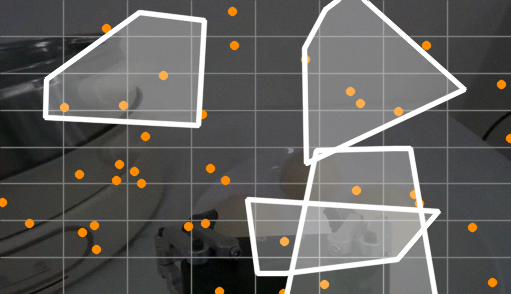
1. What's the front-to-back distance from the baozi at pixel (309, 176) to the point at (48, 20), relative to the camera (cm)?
16.9 centimetres
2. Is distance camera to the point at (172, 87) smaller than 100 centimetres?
yes
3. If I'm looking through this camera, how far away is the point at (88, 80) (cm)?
23.3 centimetres
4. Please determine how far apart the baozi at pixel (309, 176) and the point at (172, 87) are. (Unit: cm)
41.5 centimetres
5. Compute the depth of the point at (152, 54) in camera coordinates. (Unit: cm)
58.3 centimetres
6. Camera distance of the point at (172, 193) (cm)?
40.6 centimetres
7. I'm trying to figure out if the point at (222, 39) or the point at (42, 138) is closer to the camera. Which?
the point at (42, 138)
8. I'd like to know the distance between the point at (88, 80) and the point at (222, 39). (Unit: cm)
37.3 centimetres
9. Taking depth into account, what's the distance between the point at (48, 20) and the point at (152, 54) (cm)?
21.9 centimetres
